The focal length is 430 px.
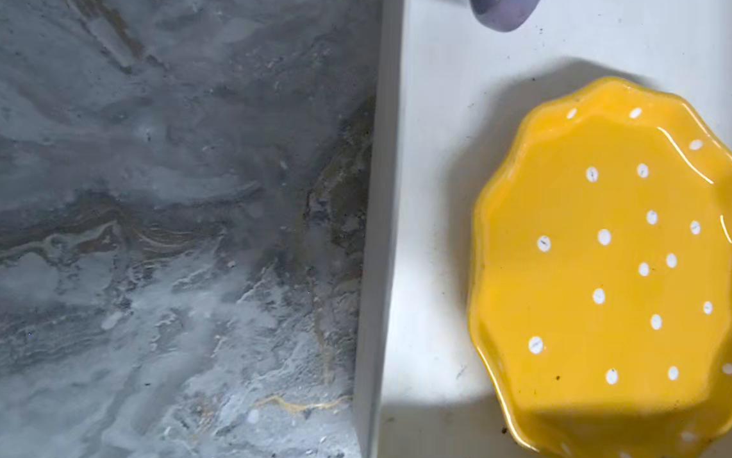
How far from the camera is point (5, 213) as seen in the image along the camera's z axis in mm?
185

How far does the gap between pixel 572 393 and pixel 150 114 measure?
223mm

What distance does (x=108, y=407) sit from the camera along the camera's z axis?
18.4 centimetres

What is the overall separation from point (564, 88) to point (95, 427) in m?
0.26

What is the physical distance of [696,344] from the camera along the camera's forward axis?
21.3 cm

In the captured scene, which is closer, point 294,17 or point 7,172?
point 7,172

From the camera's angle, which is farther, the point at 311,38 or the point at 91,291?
the point at 311,38

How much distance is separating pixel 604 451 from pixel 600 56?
20.3 centimetres

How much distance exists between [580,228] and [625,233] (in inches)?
1.17

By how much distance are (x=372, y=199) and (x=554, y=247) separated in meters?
0.10

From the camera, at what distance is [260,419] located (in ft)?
0.62

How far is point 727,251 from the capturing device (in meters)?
0.22

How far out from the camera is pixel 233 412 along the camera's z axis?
189 millimetres

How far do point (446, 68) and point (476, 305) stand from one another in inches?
4.40

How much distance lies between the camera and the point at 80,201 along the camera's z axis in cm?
18.8

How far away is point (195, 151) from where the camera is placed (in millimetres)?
195

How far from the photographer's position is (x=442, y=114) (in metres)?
0.21

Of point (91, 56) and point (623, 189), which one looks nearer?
point (91, 56)

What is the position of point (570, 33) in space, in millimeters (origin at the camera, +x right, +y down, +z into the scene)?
(117, -104, 230)

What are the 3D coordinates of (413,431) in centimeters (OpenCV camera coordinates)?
(2.4, 8.9, 19.9)

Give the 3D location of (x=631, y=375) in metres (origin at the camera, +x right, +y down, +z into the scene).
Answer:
(0.143, 0.074, 0.206)
